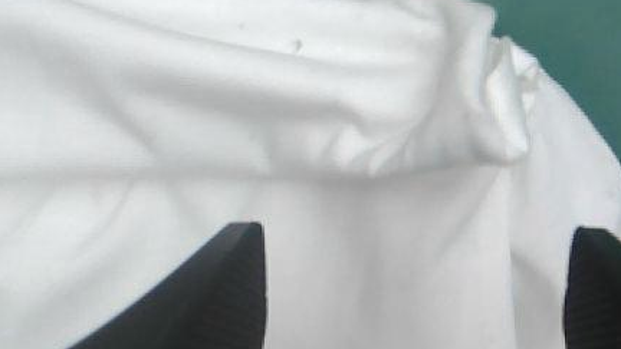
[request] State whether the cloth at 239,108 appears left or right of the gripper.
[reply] left
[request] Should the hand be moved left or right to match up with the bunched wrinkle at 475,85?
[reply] right
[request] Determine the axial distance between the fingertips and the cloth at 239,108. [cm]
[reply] 6.7 centimeters
